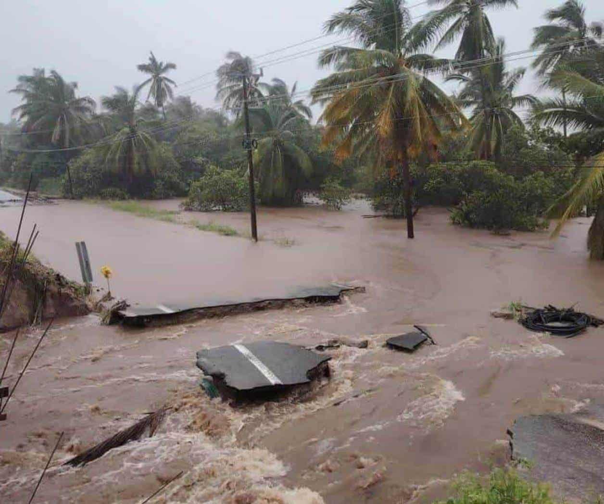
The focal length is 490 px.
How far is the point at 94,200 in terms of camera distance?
35.6 meters

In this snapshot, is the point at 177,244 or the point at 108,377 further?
the point at 177,244

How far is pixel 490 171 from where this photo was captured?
19531mm

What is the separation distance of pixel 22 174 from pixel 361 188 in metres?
34.7

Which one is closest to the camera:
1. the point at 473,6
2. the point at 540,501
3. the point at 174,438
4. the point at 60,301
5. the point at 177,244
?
the point at 540,501

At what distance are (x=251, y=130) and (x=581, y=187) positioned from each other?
66.7 feet

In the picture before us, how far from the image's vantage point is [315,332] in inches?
317

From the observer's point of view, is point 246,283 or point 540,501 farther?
point 246,283

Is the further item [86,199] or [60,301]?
[86,199]

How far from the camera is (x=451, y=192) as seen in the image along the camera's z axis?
2284 centimetres

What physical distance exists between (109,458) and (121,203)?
99.2 feet

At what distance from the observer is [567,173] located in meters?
20.5

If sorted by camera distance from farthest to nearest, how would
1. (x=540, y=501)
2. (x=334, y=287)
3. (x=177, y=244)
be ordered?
(x=177, y=244) > (x=334, y=287) > (x=540, y=501)

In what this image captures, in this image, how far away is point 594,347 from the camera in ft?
22.9

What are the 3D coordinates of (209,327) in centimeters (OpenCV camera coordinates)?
(-157, 128, 835)

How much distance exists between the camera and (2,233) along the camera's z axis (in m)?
10.8

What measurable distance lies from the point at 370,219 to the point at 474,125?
6654 mm

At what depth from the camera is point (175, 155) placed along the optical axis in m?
40.0

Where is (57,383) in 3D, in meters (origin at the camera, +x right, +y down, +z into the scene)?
(-3.08, 1.65, 6.21)

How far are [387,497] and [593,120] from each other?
12539 mm

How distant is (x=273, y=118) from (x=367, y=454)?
2578 cm

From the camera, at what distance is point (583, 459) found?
13.1 ft

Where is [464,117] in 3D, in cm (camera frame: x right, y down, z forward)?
(519, -430, 1578)
